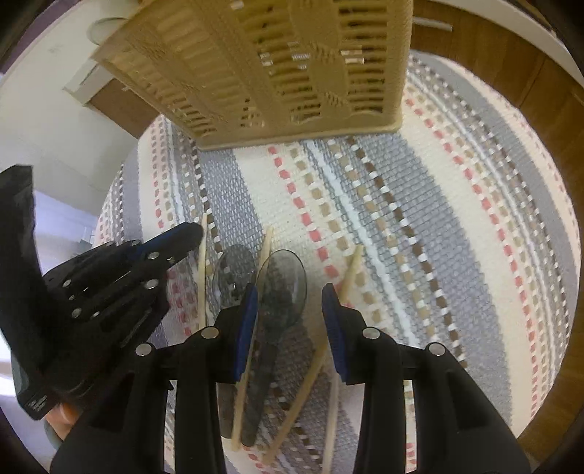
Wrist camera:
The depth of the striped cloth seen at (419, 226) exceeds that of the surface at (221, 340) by 0.05 metres.
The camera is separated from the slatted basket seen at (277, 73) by 0.10 metres.
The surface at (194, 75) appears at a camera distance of 0.10 metres.
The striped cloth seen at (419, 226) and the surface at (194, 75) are 0.17 metres apart.
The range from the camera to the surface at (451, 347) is 0.11 metres.
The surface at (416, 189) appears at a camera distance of 0.13 metres.
